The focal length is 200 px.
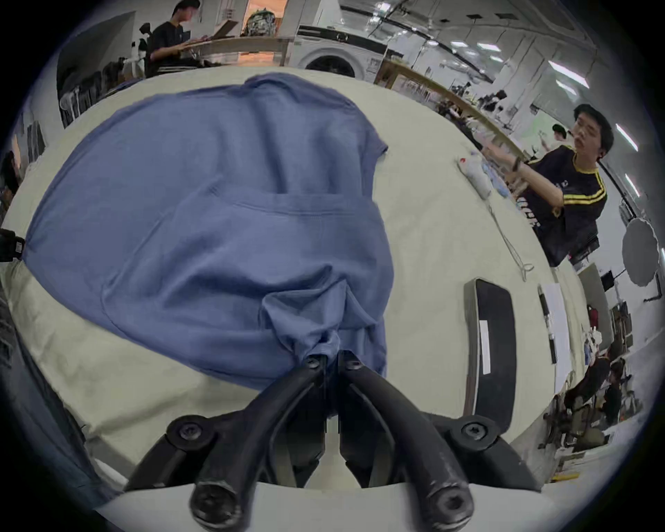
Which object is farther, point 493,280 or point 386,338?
point 493,280

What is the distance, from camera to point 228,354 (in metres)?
0.10

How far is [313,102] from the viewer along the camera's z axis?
260 millimetres

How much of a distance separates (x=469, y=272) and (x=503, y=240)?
0.16 m

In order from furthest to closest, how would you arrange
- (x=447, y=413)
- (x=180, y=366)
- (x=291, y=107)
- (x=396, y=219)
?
(x=291, y=107), (x=396, y=219), (x=447, y=413), (x=180, y=366)

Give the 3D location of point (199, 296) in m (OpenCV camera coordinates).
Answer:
(-0.085, 0.020, 0.107)

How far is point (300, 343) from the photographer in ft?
0.33

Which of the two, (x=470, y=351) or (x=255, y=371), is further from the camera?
(x=470, y=351)

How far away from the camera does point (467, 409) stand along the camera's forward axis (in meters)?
0.11

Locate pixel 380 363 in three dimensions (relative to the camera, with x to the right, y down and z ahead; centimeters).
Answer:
(3.2, 6.5, 11.9)

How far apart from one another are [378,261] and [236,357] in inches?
4.73

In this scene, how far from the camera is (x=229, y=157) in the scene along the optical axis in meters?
0.16

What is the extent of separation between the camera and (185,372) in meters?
0.09

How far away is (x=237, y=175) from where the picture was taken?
6.05 inches

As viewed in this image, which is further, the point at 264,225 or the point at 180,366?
the point at 264,225

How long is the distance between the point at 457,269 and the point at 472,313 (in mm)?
49

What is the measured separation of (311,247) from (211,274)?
7.0 cm

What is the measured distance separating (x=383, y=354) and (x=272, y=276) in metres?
0.09

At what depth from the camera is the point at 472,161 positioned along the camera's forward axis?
12.33 inches

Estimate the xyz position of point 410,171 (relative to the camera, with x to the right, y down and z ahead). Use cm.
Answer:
(11.2, -13.5, 24.7)

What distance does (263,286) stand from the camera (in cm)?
11.4

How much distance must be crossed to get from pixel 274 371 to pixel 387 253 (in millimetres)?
122

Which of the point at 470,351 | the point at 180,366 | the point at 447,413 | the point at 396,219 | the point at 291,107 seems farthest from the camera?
the point at 291,107
